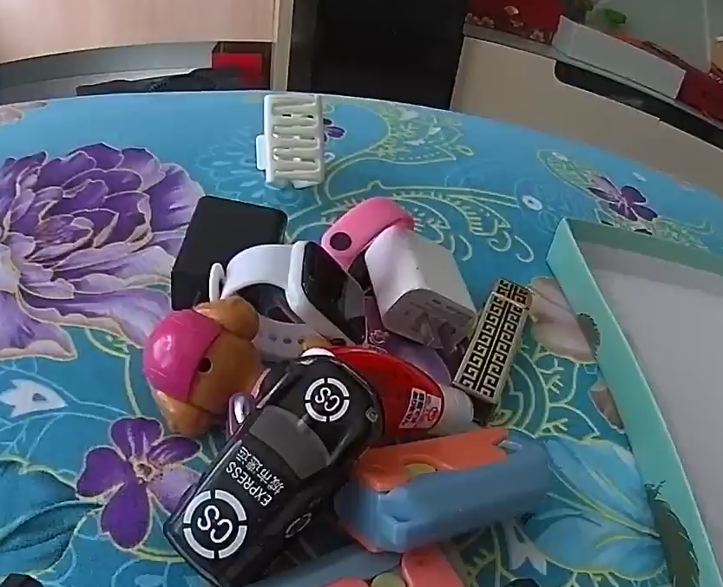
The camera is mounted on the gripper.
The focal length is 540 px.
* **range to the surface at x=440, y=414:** 0.182 m
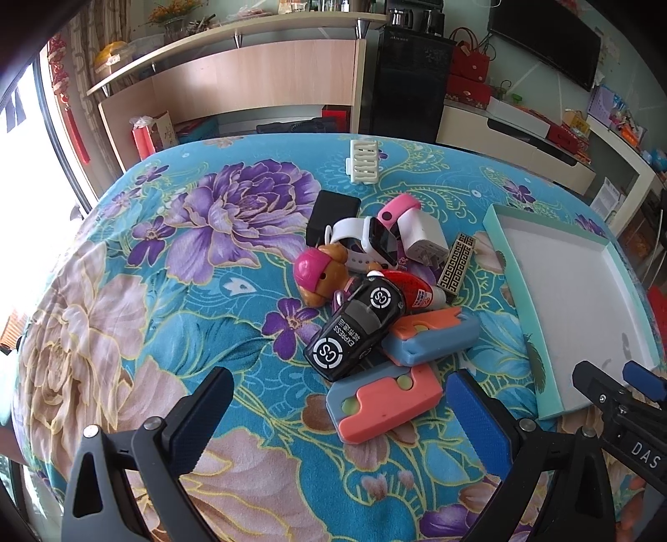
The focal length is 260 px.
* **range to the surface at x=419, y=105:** 0.931 m
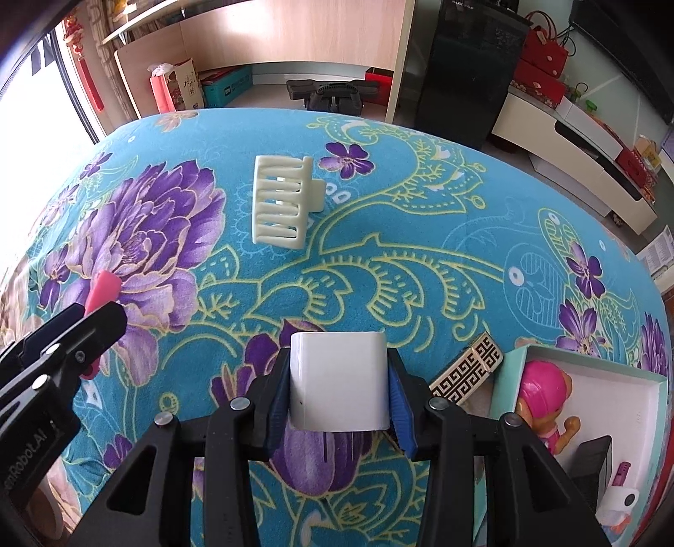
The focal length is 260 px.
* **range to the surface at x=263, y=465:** 0.109 m
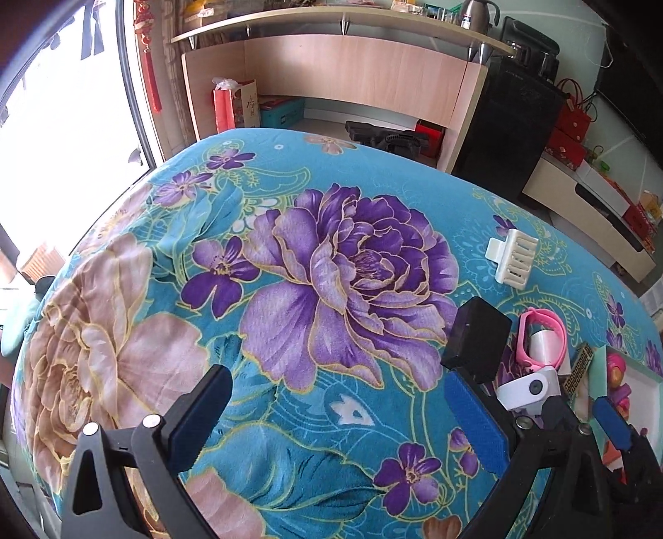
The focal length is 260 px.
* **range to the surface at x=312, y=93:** 1.081 m
